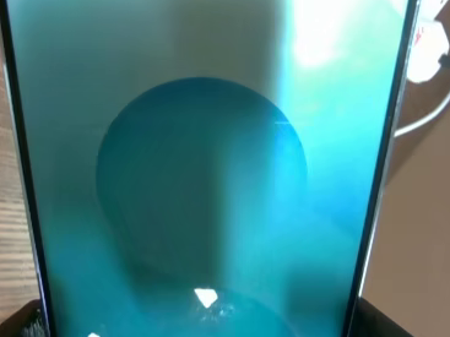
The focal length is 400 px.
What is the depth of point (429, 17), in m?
0.354
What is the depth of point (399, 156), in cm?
71.4
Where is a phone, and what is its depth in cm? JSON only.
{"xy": [205, 71], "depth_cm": 7.1}
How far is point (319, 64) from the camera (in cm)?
7.2
